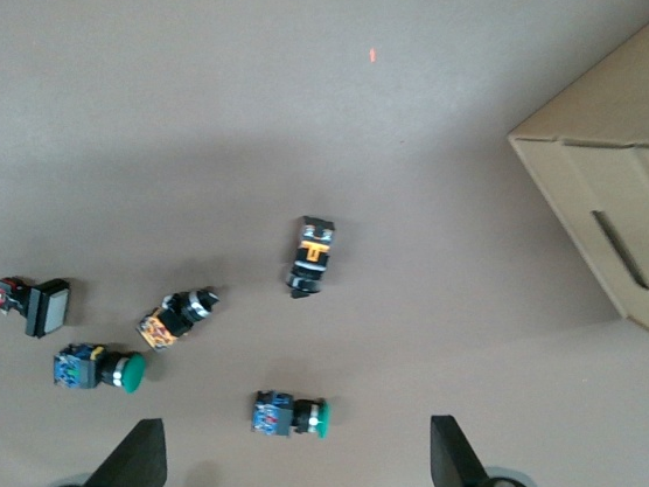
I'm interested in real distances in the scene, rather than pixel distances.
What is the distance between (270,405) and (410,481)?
0.202m

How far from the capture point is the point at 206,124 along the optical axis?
1.349 feet

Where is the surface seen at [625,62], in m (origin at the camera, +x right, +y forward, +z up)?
(0.243, 0.366, 0.146)

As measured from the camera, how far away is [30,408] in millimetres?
472

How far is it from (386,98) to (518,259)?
0.683 ft

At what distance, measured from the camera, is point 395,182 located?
431 mm

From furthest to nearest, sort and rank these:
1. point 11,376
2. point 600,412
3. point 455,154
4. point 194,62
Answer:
point 600,412 → point 11,376 → point 455,154 → point 194,62

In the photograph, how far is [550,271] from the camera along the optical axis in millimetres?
460

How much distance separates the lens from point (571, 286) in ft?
1.525

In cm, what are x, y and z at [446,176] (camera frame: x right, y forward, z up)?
(11.6, 43.2, 6.3)

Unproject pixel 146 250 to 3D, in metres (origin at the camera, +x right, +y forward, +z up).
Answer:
(-0.172, 0.437, -0.007)

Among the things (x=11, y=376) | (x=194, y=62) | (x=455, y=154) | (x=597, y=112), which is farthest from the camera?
(x=11, y=376)

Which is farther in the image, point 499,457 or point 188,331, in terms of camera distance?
point 499,457

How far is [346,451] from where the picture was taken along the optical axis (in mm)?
503

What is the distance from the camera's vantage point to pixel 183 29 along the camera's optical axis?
0.392 m

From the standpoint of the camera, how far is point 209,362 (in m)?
0.468

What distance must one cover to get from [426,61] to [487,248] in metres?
0.187

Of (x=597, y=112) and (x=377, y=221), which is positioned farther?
(x=377, y=221)

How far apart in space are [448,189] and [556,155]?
0.102 meters

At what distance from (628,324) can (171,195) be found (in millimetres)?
493

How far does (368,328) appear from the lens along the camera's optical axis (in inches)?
18.37

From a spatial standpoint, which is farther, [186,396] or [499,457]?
[499,457]

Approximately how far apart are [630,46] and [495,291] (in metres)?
0.247
